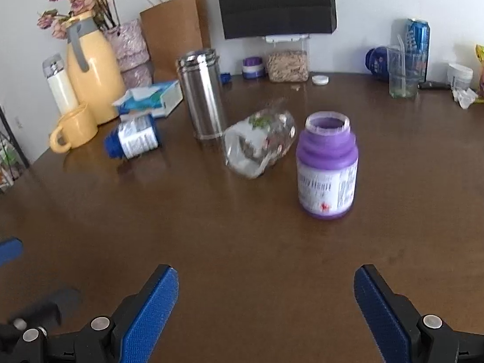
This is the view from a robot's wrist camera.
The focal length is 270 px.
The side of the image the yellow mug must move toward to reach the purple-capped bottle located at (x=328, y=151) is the right.
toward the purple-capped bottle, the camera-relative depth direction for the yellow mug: closer
